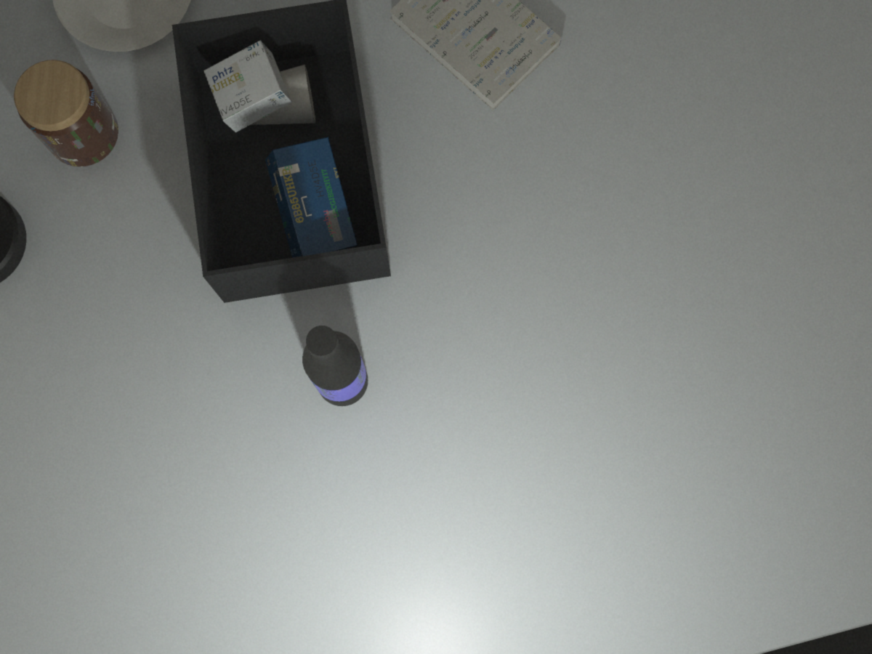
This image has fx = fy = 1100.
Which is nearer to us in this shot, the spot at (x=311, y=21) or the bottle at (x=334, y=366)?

bottle at (x=334, y=366)

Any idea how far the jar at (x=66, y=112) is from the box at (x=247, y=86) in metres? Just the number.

0.20

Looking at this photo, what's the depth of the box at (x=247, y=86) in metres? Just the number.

1.25

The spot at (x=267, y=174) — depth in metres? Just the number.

1.34

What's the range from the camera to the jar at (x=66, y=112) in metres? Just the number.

1.23

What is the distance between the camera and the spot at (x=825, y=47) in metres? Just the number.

1.37

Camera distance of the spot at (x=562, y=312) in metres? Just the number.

1.30

